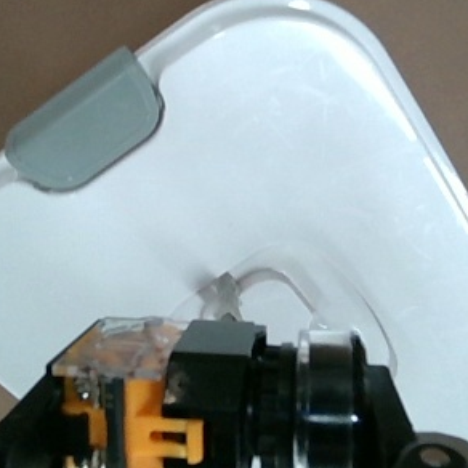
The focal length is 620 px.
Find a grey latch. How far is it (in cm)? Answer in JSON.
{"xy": [84, 117], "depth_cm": 24.4}
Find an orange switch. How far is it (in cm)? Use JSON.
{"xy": [196, 411], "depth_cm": 12.6}
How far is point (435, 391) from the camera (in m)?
0.350
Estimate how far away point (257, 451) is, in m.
0.132
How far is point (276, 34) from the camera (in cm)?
24.7
